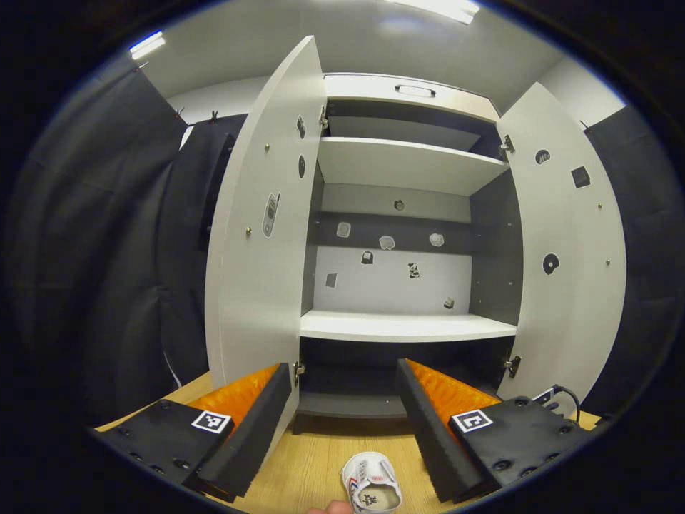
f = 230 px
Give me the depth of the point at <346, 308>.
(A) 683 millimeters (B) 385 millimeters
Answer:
(A) 683 millimeters
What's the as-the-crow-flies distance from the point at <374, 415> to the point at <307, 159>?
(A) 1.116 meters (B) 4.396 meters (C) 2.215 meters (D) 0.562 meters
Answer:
(D) 0.562 meters
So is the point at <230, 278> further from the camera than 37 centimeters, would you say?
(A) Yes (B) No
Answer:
(B) No
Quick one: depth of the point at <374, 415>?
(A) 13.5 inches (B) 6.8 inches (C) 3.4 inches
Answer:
(A) 13.5 inches
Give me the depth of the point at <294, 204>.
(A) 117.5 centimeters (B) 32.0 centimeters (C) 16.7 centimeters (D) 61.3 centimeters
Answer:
(B) 32.0 centimeters
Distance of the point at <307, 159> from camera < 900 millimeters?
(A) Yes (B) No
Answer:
(A) Yes
